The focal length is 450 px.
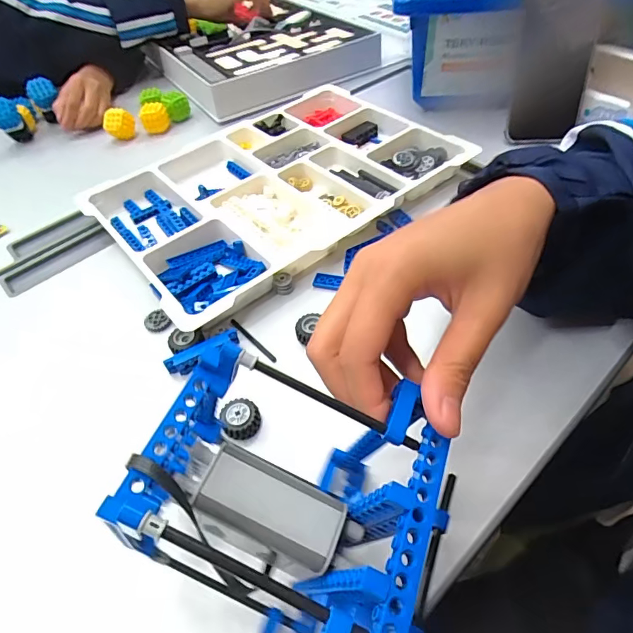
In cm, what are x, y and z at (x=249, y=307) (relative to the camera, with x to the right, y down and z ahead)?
(-6.1, -0.8, 41.0)

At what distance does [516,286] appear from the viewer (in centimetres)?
19.6

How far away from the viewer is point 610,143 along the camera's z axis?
1.085 ft

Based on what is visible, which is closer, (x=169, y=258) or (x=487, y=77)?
(x=169, y=258)

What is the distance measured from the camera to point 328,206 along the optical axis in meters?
0.463

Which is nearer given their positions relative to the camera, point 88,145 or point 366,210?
point 366,210

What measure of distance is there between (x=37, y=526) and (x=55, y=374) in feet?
0.429

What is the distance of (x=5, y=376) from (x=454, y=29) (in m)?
0.576

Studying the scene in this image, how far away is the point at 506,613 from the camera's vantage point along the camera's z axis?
30.7 cm

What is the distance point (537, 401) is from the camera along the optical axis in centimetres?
32.2

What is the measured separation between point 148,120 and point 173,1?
0.260 m

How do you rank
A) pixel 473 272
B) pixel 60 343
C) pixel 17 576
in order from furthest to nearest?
pixel 60 343 > pixel 17 576 > pixel 473 272

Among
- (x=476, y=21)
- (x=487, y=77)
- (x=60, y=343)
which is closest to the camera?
(x=60, y=343)

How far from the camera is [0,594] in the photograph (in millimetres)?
312

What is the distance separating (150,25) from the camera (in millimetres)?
706

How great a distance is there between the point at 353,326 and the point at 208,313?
20.6 centimetres

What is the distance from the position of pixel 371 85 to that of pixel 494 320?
0.616m

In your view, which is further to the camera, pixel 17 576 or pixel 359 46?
pixel 359 46

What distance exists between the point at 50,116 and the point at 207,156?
34.3cm

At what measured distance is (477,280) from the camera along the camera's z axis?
19.3 cm

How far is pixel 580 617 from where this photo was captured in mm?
292

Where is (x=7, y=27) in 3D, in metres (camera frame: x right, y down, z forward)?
(-0.457, -0.427, 0.666)

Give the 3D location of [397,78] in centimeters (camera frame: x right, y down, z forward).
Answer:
(12.8, -37.6, 71.3)
